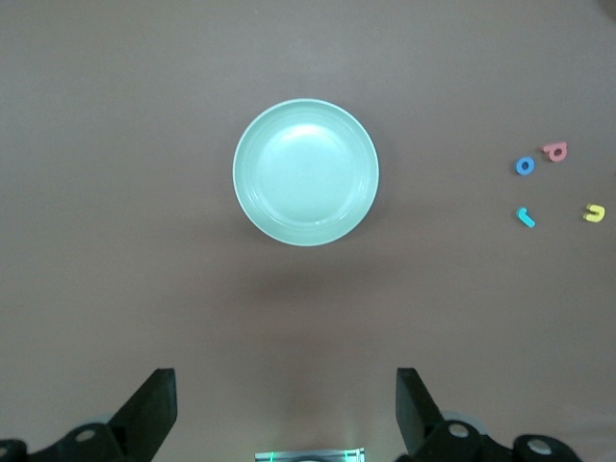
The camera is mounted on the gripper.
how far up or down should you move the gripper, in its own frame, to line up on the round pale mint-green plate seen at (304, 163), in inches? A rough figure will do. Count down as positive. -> -5
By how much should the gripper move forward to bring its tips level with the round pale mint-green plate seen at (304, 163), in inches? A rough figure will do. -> 15
